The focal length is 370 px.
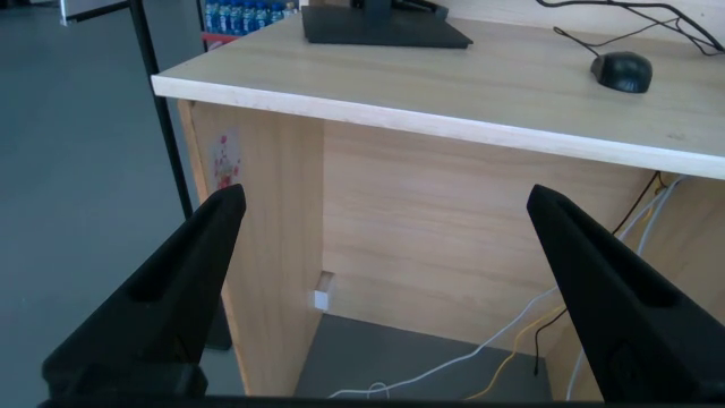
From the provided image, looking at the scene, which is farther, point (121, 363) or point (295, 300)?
point (295, 300)

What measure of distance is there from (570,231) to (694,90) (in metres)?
0.43

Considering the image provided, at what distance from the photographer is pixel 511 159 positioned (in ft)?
2.40

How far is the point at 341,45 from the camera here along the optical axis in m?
0.41

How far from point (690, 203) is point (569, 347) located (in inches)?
18.86

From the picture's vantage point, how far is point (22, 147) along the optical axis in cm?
175.1

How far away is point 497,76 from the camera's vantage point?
1.196 feet

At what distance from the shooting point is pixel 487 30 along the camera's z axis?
1.709 ft

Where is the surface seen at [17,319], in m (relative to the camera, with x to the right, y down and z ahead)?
(-1.113, 0.355, 1.185)

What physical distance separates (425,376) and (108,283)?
1112 mm

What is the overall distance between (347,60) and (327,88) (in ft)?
0.25

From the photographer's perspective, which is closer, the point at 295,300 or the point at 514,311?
the point at 295,300

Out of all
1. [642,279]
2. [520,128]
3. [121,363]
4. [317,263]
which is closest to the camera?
[121,363]

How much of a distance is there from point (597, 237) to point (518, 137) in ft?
0.67

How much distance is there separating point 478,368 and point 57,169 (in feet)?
6.36

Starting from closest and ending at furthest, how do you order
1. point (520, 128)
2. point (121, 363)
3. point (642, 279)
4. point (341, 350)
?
point (121, 363) < point (642, 279) < point (520, 128) < point (341, 350)

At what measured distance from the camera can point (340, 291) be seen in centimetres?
105.6

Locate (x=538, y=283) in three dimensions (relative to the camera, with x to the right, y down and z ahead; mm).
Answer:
(455, 185, 910)

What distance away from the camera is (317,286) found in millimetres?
958

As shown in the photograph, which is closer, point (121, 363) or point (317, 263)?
point (121, 363)

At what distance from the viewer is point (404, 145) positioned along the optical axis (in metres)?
0.75

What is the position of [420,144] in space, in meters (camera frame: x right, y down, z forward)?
(0.128, -0.134, 0.744)

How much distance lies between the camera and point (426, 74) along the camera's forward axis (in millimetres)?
357
